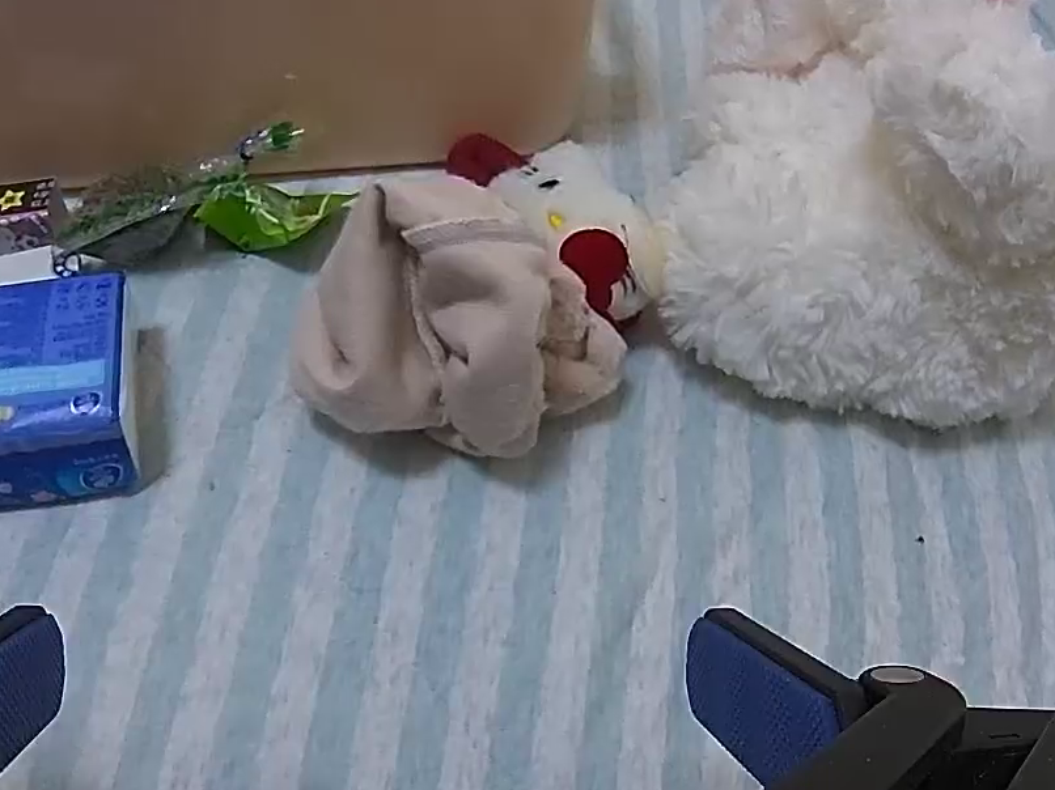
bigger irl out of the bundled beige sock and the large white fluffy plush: the large white fluffy plush
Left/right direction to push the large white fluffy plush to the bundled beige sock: left.
